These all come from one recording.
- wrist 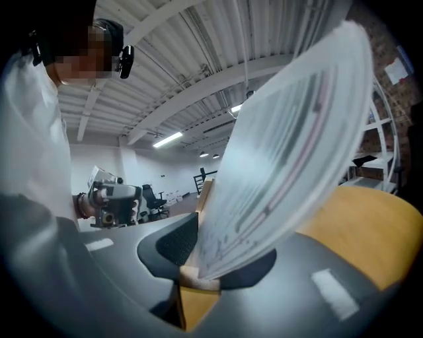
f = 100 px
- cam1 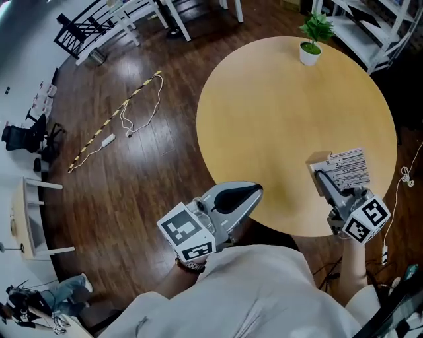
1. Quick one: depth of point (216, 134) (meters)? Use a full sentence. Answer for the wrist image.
Judging by eye, point (216, 134) is 4.91 metres from the camera.
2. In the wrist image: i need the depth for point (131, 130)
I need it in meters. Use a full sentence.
Looking through the camera, point (131, 130) is about 2.87 metres away.
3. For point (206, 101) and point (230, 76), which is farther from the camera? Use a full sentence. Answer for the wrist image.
Out of point (206, 101) and point (230, 76), the one further from the camera is point (206, 101).
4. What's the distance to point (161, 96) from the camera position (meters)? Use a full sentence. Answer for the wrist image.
Looking through the camera, point (161, 96) is about 2.04 metres away.
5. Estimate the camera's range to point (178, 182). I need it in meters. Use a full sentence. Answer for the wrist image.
In camera coordinates, point (178, 182) has a depth of 5.45 metres.
